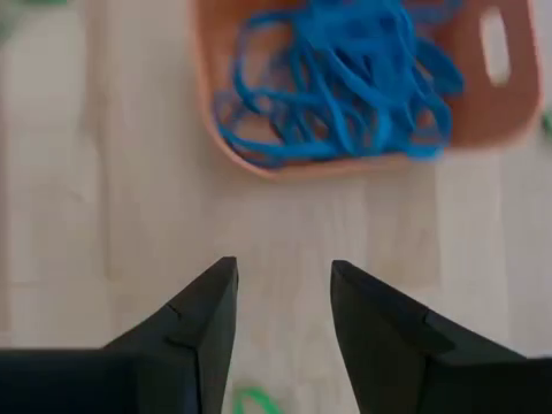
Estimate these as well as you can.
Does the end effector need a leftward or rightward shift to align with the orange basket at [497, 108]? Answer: That's right.
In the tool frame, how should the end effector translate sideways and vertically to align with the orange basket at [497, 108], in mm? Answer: Move 111 mm right and 38 mm up.
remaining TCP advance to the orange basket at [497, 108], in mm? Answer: Approx. 94 mm.
